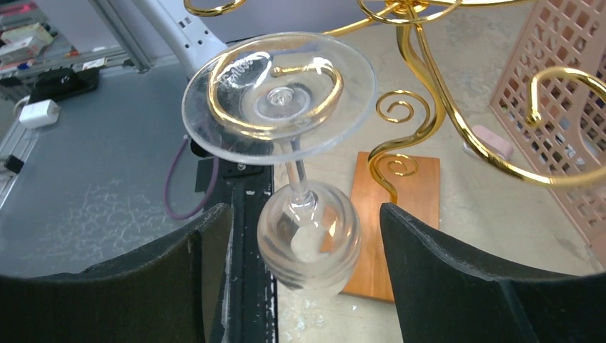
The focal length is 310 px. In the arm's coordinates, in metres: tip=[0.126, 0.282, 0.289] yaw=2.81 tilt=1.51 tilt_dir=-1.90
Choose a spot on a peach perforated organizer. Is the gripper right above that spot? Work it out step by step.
Peach perforated organizer: pixel (562, 33)
Spot straight below the gripper: (347, 320)
Gap right in the picture ≈ 0.276 m
Gap up in the picture ≈ 0.258 m
Picture right, in the arm's axes = (cos(yaw), sin(yaw)) = (cos(2.81), sin(2.81)) = (-0.946, 0.326)
Picture up, in the arm's axes = (-sin(yaw), cos(yaw)) = (-0.326, -0.946)
Move = gap right * picture right + gap up * picture up = 0.276 * (-0.946, 0.326) + 0.258 * (-0.326, -0.946) = (-0.345, -0.154) m
New position = tip + move = (0.126, 0.282) + (-0.345, -0.154) = (-0.219, 0.128) m
Length of the move = sqrt((-0.345)^2 + (-0.154)^2) = 0.378 m
Lined up (within 0.02 m)? 0.378 >= 0.02, so no
